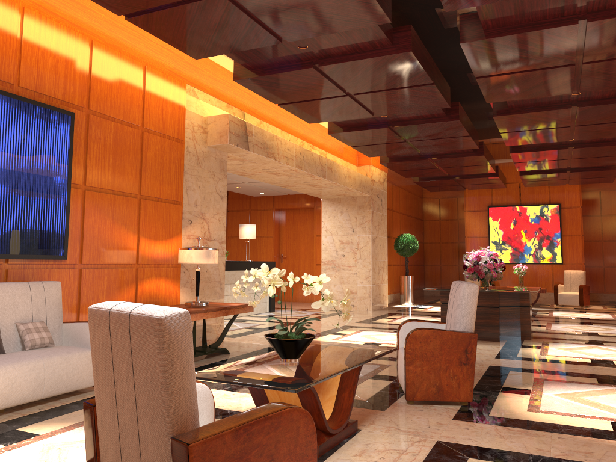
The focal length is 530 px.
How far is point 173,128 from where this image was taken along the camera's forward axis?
6.75m

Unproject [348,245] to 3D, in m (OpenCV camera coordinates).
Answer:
(0.97, 0.88, 12.97)

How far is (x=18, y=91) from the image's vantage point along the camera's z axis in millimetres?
4821

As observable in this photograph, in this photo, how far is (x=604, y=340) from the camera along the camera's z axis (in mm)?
7962

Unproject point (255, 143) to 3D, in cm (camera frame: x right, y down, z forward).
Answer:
(-78, -99, 798)

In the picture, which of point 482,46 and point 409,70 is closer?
point 482,46

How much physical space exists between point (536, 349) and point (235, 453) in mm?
6302

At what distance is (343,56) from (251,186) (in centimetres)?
734

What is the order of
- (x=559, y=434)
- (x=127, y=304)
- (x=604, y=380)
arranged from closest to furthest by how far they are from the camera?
(x=127, y=304), (x=559, y=434), (x=604, y=380)

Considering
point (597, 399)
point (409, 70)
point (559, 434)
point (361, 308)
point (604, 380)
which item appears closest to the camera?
point (559, 434)

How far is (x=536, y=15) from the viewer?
4.87 meters

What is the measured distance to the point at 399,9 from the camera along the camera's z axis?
6.42 m

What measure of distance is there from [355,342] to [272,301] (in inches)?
188

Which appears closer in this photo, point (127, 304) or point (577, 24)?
point (127, 304)

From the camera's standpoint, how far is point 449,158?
10984 millimetres

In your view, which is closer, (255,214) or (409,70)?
(409,70)

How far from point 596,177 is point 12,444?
13.7m

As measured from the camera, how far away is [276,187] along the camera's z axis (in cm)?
1301

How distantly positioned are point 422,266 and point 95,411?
57.4 feet

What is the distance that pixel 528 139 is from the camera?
9.26 metres

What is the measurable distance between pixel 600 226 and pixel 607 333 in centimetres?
926

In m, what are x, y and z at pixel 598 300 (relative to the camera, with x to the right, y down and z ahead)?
(9.09, 2.84, 16.66)

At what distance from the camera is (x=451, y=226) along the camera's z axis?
18.7 meters
